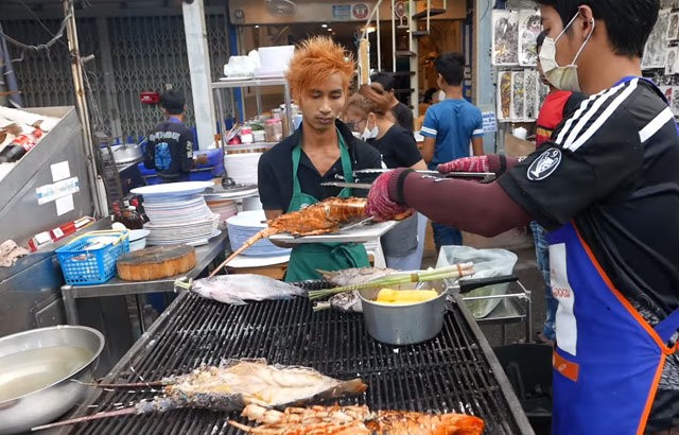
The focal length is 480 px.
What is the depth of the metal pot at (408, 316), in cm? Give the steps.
Edges: (362, 313), (444, 313)
Actual size ≈ 33.3 cm
Apparent size = 444 - 362 = 82 px
Depth = focal length · actual size / apparent size = 480 · 33.3 / 82 = 194.9 cm
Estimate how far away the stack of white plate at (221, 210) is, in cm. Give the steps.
Edges: (207, 204), (237, 204)
Actual size ≈ 26.2 cm
Apparent size = 237 - 207 = 30 px
Depth = focal length · actual size / apparent size = 480 · 26.2 / 30 = 419.2 cm
